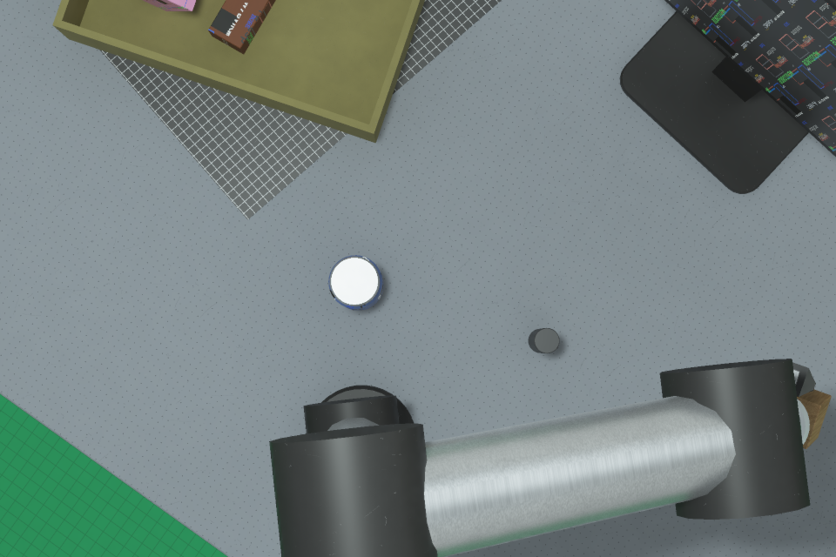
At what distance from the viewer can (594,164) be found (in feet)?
5.563

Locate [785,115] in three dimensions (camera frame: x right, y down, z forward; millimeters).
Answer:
(449, -199, 1688)

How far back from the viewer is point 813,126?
5.058 feet

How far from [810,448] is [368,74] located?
0.705 metres

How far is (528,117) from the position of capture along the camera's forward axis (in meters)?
1.698

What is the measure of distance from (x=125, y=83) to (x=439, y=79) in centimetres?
38.6

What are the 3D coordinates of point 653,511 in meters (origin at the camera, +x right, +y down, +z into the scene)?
(0.285, 0.282, 1.675)

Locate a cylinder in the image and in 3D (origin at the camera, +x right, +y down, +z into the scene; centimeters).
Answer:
[543, 340], at (14.5, 7.2, 159.8)

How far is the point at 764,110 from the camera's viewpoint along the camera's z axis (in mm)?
1689

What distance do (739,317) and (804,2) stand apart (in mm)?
503

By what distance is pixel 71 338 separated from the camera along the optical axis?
1.686 metres

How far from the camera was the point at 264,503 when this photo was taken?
167.6cm

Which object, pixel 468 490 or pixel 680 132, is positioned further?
pixel 680 132

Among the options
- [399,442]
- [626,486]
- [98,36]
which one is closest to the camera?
[399,442]

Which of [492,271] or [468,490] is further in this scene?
[492,271]

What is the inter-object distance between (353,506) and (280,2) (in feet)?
3.217

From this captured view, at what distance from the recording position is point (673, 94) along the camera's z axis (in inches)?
66.52

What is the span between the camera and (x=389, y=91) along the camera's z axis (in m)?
1.643
